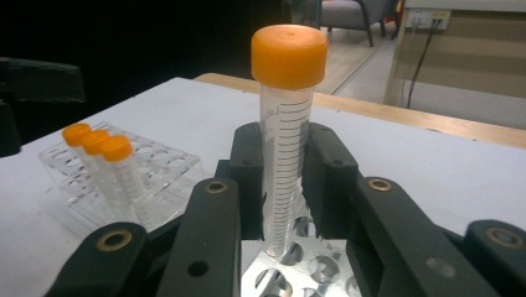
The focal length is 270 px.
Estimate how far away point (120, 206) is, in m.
0.23
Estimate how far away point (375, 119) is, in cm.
44.5
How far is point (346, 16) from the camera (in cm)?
317.5
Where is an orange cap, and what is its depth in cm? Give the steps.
Pixel: (289, 46)
Endpoints: (252, 56), (325, 56)
Apparent size = 325 - 252 = 73 px
Actual size ≈ 1.8 cm
Distance from the camera = focal length * actual size / apparent size = 270 * 1.8 / 73 = 6.7 cm
